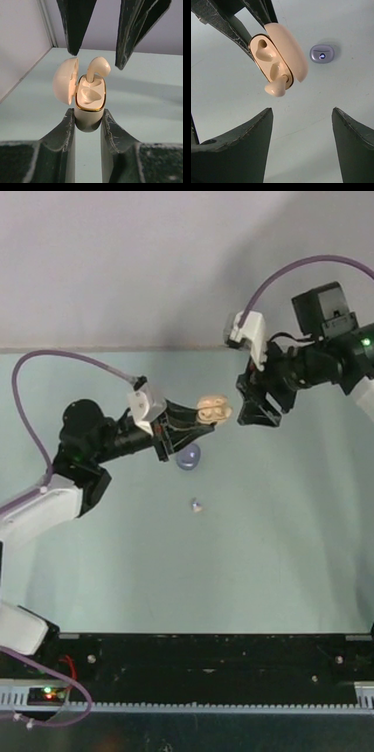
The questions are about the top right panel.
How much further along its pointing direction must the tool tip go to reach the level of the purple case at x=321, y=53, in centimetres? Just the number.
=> 25.6
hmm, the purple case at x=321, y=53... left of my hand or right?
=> right
